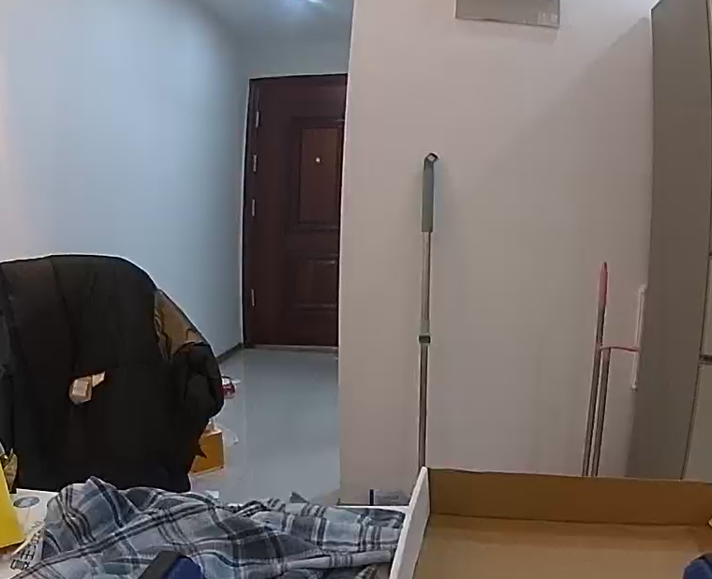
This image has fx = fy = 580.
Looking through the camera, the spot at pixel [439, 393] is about 1.8 m away.
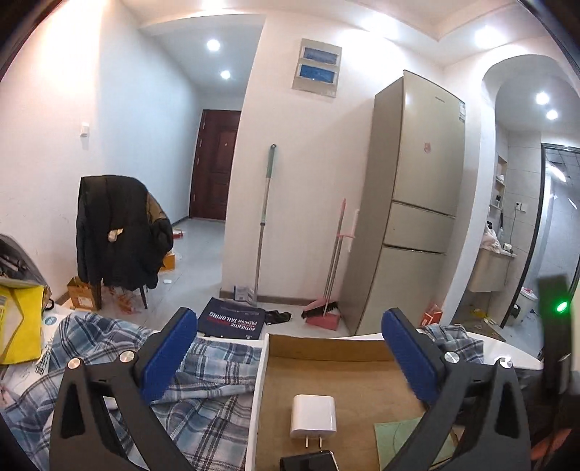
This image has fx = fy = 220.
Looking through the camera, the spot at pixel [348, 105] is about 1.4 m away.
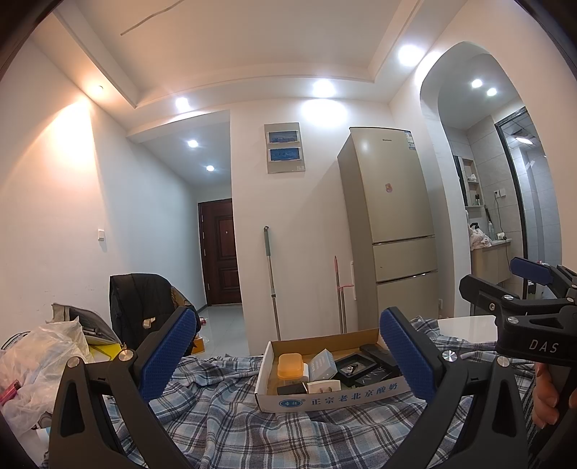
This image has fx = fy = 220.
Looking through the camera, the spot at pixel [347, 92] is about 1.8 m away.
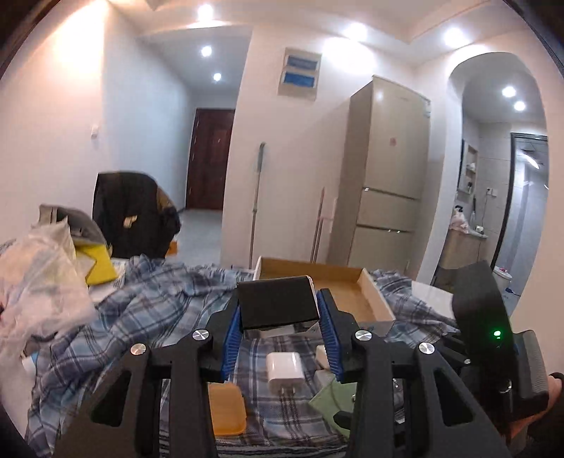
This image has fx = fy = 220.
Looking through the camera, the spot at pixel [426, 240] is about 1.6 m away.
